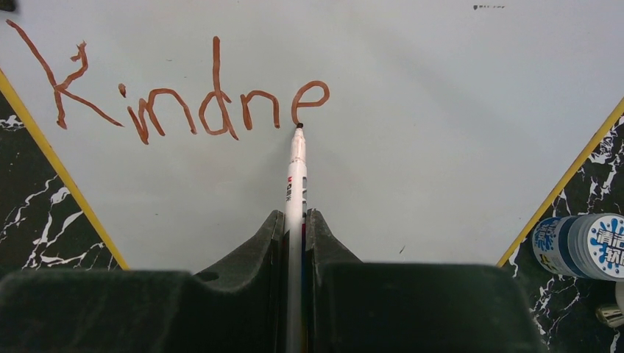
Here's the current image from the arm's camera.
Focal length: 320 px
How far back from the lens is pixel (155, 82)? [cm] ~16.8 cm
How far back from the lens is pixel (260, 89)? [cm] ~17.2 cm
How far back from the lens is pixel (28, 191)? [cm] ~32.6 cm
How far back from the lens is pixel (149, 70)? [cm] ~16.3 cm
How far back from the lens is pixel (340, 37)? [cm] ~15.6 cm
